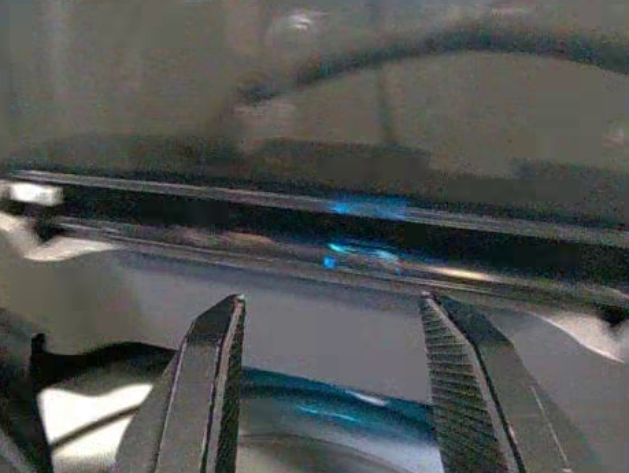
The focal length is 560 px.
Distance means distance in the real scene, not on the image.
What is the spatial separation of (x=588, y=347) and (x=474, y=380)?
0.520 ft

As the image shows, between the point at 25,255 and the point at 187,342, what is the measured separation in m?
0.24

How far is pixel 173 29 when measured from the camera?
0.881 feet

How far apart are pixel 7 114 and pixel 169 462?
0.989ft

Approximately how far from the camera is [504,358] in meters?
0.09

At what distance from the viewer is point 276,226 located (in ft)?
0.89

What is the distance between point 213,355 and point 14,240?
0.816 feet

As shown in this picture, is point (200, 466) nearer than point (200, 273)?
Yes

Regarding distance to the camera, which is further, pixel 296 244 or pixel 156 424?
pixel 296 244

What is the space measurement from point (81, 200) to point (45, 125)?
5.0 centimetres

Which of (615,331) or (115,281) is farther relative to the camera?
(115,281)

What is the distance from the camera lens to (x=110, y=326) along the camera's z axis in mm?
302

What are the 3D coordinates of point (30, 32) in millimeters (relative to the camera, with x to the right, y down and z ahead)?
(-149, -107, 281)

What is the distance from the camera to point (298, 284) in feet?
0.84

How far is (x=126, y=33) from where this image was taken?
0.27 metres

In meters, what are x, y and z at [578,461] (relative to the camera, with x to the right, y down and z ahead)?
(0.033, 0.028, 0.071)

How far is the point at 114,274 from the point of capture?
0.28 metres

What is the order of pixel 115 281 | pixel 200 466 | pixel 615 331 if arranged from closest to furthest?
pixel 200 466 < pixel 615 331 < pixel 115 281

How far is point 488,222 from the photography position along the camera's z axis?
23.5 cm

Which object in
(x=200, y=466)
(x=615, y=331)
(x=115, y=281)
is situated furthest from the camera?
(x=115, y=281)

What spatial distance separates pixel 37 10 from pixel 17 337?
166mm

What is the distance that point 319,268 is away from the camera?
0.829 ft

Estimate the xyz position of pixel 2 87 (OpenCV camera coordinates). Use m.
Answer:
(-0.175, -0.084, 0.298)
